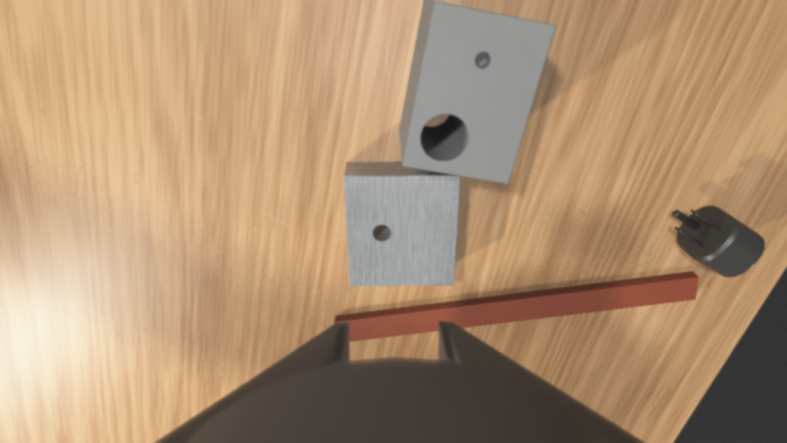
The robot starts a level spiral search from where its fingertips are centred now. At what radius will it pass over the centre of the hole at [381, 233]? 0.022 meters
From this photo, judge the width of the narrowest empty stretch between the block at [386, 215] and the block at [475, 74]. 0.012 meters
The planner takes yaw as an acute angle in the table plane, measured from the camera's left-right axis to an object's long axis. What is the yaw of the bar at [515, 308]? 8 degrees
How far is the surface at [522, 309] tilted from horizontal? 0 degrees
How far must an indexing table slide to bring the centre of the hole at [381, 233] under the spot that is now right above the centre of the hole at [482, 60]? 0.108 meters
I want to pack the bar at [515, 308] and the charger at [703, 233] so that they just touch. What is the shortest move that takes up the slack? 0.014 meters
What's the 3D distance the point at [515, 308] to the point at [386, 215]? 0.115 meters
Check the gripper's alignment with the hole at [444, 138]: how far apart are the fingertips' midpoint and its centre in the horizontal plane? 0.051 meters
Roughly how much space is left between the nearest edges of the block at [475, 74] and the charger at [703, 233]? 0.119 meters
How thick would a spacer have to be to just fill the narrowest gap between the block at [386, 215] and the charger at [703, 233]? 0.126 meters
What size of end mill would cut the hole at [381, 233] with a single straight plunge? 0.011 meters
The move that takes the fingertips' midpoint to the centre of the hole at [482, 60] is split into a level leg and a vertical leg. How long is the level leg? 0.086 meters
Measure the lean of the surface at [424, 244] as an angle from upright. 90 degrees
